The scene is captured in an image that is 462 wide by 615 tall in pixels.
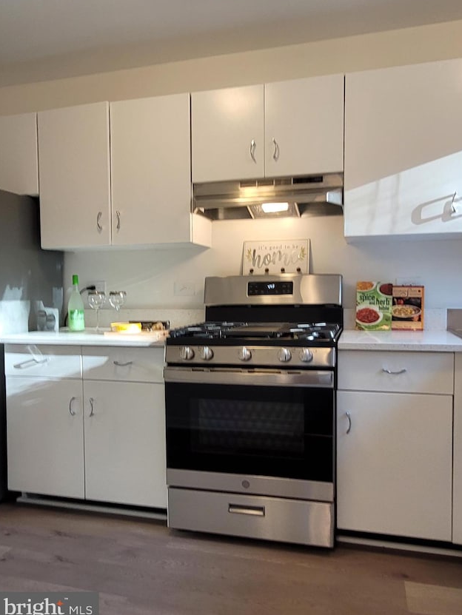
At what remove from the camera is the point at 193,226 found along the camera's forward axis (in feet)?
7.71

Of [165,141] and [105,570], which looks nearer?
[105,570]

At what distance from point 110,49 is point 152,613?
2687mm

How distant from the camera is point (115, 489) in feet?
7.12

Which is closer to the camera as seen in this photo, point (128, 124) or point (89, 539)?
point (89, 539)

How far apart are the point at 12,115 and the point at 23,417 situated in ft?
5.91

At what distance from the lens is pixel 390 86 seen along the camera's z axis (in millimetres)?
2048

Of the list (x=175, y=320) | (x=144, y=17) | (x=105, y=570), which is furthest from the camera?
(x=175, y=320)

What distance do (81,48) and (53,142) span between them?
1.84 feet

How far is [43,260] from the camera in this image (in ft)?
8.81

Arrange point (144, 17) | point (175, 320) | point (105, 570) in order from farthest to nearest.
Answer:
1. point (175, 320)
2. point (144, 17)
3. point (105, 570)

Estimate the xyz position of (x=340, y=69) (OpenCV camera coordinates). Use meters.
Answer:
(0.58, -1.25, 2.42)

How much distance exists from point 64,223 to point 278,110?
1.26m

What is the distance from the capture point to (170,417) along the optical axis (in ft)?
6.60

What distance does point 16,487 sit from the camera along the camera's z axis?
2.32 metres

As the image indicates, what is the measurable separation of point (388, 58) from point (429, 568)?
7.73 feet

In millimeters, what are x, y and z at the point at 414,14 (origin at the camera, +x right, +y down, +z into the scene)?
(879, -1401, 2202)

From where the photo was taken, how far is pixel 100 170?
242 centimetres

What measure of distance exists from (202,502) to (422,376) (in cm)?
106

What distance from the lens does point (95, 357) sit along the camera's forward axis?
2.18 metres

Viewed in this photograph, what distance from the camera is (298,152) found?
2164mm

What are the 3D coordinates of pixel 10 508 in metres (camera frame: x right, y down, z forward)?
(-1.11, 1.01, 2.31)
